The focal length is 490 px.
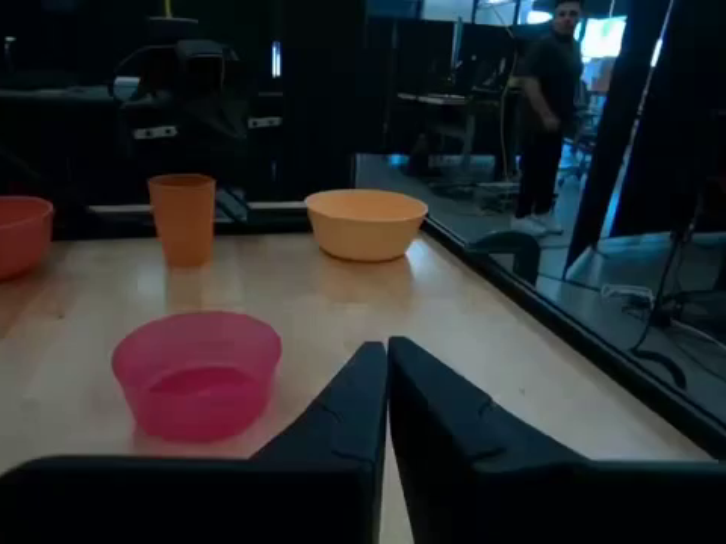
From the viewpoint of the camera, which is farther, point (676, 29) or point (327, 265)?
point (676, 29)

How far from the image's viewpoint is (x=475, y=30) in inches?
189.21

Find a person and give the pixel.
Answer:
[546, 105]

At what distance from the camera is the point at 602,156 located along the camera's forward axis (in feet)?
10.328

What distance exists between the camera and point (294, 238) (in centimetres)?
73.9

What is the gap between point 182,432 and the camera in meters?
0.322

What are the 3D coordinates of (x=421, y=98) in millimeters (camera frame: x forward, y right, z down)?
(5359, 621, -1869)

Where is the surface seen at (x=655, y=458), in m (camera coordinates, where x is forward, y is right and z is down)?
(0.351, 0.204, 0.130)

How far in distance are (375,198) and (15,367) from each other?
1.688 feet

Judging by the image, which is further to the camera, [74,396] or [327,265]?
[327,265]

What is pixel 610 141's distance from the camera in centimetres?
310.9

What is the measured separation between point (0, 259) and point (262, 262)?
290 millimetres

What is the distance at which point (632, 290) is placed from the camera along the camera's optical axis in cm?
297.9

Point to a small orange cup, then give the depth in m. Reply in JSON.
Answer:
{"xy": [182, 219], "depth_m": 0.575}

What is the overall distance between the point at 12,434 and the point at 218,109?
0.356 metres

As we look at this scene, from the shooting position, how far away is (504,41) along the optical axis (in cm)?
462.8

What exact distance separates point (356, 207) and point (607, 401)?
452 millimetres

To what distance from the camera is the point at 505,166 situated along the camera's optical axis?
4.837m

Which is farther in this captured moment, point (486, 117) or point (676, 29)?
point (486, 117)
